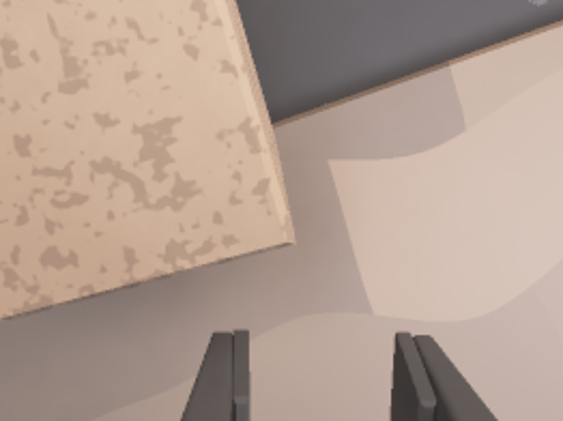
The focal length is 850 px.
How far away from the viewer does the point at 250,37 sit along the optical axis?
0.110 meters

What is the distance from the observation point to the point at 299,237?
0.389ft

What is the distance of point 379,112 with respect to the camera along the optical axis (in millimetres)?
113

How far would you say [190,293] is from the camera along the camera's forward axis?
4.76 inches

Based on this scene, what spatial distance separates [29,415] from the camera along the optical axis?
127 mm
